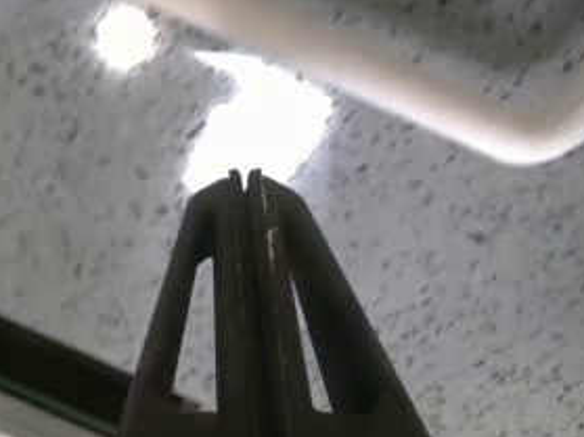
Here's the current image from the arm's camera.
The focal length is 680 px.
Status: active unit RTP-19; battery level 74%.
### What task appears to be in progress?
The gripper appears to be positioned over a countertop with its fingers closed and nothing clearly held, so the specific task is not evident.

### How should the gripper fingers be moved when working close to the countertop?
Slowly, without scraping the surface.

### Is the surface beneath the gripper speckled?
Yes, it is speckled.

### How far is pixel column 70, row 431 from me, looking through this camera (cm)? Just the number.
32.6

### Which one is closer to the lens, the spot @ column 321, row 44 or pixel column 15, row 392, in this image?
spot @ column 321, row 44

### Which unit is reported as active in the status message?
The active unit is reported as RTP-19.

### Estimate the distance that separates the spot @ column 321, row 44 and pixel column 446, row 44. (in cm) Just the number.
5.1

